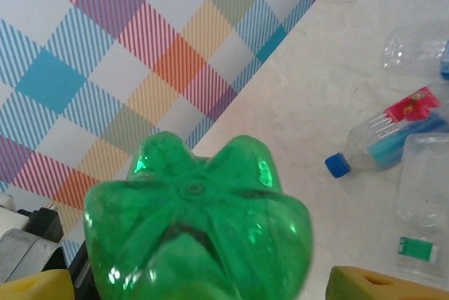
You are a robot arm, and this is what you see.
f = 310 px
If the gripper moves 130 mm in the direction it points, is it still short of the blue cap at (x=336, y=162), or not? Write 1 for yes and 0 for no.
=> 1
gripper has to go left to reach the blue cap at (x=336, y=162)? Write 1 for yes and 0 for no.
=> 0
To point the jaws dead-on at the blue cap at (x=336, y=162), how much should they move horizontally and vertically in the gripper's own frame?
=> 7.3 in to the right; 4.0 in down
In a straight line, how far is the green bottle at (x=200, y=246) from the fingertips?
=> 1.3 in
